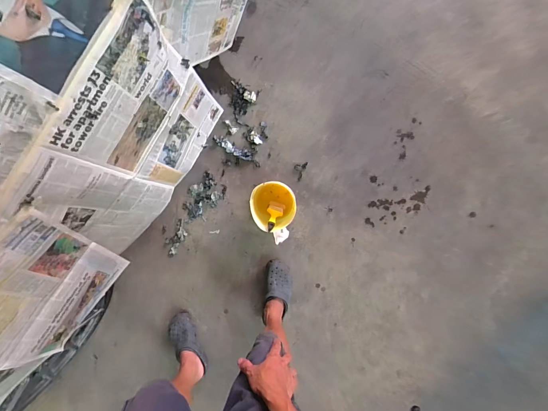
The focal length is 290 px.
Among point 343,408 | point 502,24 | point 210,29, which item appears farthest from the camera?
point 343,408

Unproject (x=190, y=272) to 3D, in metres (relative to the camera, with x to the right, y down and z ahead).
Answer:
(-0.340, 0.273, 1.182)

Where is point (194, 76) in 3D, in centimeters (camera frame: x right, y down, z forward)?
(-21.2, -34.7, 78.0)

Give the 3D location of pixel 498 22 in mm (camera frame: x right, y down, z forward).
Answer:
(833, -677, 1077)

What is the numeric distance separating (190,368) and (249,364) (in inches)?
21.11

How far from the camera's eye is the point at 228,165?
3.720 ft

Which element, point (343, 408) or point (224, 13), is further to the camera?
point (343, 408)

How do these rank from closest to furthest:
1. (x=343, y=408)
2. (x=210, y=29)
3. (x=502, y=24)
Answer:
(x=210, y=29), (x=502, y=24), (x=343, y=408)

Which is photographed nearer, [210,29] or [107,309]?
[210,29]

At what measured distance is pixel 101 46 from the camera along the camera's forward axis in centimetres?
48.3

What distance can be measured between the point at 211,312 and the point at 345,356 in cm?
58.6

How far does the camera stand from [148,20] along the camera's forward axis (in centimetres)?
54.2

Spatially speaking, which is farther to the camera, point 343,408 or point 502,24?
point 343,408

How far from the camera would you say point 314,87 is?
1.092 meters

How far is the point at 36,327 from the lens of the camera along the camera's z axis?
0.703 metres

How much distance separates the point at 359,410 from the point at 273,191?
999 mm

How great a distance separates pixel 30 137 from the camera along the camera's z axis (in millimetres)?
455

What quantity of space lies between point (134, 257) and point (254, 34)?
98.3 centimetres

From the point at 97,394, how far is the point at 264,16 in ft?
5.509

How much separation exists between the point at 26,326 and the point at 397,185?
1198 mm

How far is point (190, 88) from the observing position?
78.2 cm

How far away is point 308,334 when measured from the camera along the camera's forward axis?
1.202 metres

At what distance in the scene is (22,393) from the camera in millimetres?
931
